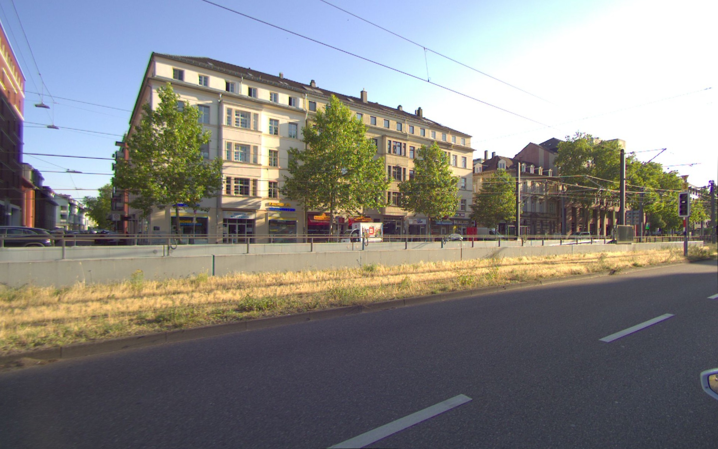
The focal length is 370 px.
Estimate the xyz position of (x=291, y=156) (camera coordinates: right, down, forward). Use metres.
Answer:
(-8.19, -7.92, 42.71)

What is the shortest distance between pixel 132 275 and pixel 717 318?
429 inches

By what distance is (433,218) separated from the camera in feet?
180

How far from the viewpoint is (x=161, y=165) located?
32.5 meters

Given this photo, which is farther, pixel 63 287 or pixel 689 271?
pixel 689 271

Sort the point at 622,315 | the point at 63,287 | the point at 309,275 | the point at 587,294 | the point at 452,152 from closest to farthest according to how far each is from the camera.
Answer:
the point at 622,315
the point at 63,287
the point at 587,294
the point at 309,275
the point at 452,152

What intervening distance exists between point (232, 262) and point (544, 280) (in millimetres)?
8310

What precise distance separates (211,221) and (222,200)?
2337 mm

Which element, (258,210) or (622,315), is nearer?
(622,315)

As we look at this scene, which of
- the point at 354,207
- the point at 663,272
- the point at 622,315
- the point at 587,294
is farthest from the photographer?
the point at 354,207

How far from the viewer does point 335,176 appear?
37423 mm

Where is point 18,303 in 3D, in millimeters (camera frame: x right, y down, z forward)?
(-5821, 1236, 6237)

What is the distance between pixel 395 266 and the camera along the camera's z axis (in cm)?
1187

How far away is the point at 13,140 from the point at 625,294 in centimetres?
6029

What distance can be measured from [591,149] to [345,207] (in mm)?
55707

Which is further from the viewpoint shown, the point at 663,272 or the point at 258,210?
the point at 258,210

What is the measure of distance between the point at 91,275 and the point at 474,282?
28.0 feet

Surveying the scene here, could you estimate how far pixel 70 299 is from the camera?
21.9 ft

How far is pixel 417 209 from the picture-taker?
161 ft

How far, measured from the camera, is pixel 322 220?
45.3 meters

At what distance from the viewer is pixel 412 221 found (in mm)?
54791

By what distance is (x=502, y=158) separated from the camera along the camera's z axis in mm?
72477

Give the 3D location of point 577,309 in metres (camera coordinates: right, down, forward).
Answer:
(3.84, 1.40, 6.55)
